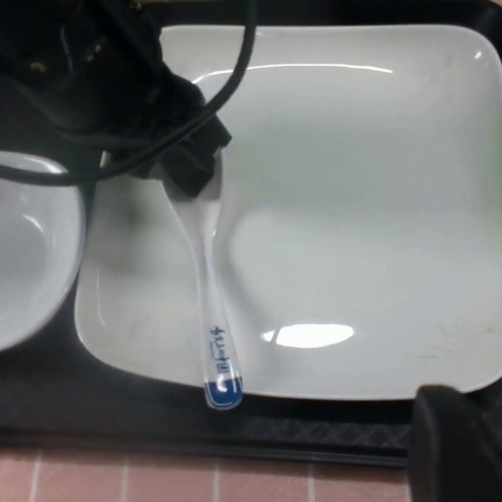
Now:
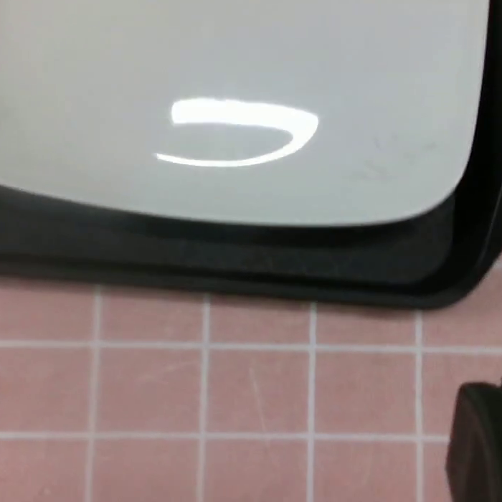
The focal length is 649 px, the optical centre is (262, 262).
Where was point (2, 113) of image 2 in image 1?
[145, 323]
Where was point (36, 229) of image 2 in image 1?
[167, 415]
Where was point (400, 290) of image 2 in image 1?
hidden
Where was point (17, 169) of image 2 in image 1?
[156, 364]
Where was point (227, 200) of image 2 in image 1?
[323, 381]
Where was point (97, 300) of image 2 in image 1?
[216, 477]
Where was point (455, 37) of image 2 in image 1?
[499, 242]
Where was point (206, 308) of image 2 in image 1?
[310, 481]
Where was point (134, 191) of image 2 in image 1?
[246, 377]
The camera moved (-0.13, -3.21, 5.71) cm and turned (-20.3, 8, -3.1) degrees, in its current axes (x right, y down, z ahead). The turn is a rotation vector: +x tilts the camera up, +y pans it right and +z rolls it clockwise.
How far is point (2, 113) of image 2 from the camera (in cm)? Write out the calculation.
In image 1: (145, 323)
Lens distortion: small
With the camera's turn undone = (145, 323) rotated by (20.3, -8, 3.1) degrees = (45, 77)
Shift in x = 45 − 2 = 43 px
Pixels from centre = 45 − 262 = -217 px
Depth = (focal length × move right − pixels from centre × move ahead) ÷ shift = (649 × (-0.13) − (-217) × 5.71) ÷ 43 = (-84.37 − (-1239.07)) ÷ 43 = 1154.7 ÷ 43 = 26.9 cm
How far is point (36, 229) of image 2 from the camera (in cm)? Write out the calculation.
In image 1: (167, 415)
Lens distortion: small
With the camera's turn undone = (167, 415) rotated by (20.3, -8, 3.1) degrees = (72, 175)
Shift in y = 175 − 229 = -54 px
Pixels from centre = 175 − 262 = -87 px
Depth = (focal length × move down − pixels from centre × move ahead) ÷ shift = (649 × (-3.21) − (-87) × 5.71) ÷ (-54) = (-2083.29 − (-496.77)) ÷ (-54) = -1586.52 ÷ (-54) = 29.4 cm
